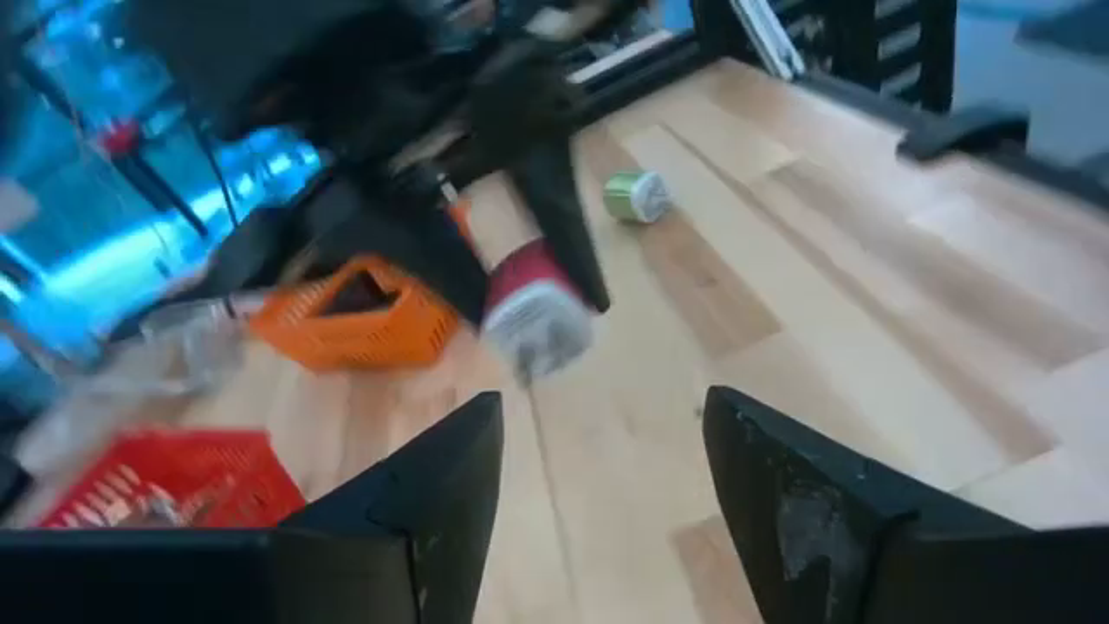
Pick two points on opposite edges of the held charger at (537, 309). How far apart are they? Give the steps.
Physical size ≈ 2.9 cm
Opposite edges: (494, 342), (572, 284)
Apparent size = sqrt((572 - 494)^2 + (342 - 284)^2) = 97 px
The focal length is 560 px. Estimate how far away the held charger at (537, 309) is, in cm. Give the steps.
Depth = focal length * physical size / apparent size = 560 * 2.9 / 97 = 16.7 cm
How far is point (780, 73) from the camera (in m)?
0.477
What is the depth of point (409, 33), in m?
0.165
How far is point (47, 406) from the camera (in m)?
0.509
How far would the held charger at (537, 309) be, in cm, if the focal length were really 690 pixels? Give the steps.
Depth = focal length * physical size / apparent size = 690 * 2.9 / 97 = 20.6 cm
